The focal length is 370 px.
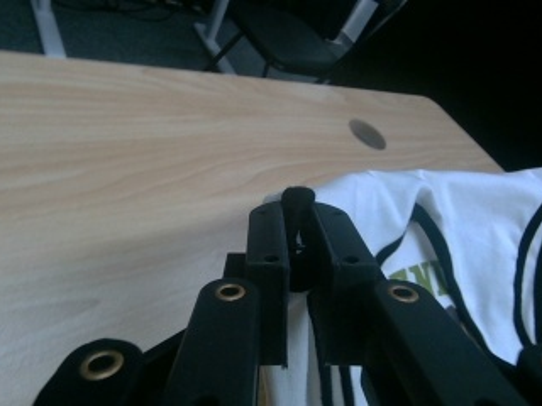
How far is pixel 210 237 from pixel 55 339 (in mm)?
98

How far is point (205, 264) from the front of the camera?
212 millimetres

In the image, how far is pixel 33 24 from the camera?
1.37 meters

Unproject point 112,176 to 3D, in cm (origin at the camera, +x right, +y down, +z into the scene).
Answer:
(-9.7, -1.6, 22.2)

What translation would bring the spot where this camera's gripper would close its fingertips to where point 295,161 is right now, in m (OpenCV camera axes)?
(0.015, -0.043, 0.205)

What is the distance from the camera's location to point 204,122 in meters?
0.30

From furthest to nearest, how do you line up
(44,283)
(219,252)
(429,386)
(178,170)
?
1. (178,170)
2. (219,252)
3. (44,283)
4. (429,386)

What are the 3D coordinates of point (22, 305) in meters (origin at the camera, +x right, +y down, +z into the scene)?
(-0.109, 0.045, 0.156)

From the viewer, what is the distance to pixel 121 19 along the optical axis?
1.68 metres

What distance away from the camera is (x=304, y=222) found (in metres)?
0.11

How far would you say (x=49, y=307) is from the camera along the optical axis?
0.528ft

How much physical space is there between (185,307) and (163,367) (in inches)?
5.25

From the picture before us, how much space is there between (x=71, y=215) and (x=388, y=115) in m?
0.40

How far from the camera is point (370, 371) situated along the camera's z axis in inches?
2.79

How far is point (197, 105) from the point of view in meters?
0.31

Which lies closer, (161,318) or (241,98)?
(161,318)

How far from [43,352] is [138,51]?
1.66 m

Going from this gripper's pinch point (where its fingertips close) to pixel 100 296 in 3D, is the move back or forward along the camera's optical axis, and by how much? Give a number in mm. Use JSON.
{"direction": "forward", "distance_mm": 60}

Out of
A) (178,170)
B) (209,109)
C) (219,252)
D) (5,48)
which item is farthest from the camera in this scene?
(5,48)

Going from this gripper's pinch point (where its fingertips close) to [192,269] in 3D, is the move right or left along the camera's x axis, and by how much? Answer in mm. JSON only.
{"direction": "left", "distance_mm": 50}

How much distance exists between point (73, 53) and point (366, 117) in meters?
1.35

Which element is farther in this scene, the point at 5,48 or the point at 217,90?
the point at 5,48

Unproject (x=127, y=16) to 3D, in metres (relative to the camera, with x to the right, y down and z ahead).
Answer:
(-0.681, -0.890, 1.718)

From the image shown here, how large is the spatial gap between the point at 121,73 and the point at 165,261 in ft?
0.57

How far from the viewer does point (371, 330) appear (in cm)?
7.0

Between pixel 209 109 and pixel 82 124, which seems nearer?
pixel 82 124

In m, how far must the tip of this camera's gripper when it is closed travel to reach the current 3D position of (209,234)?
0.12
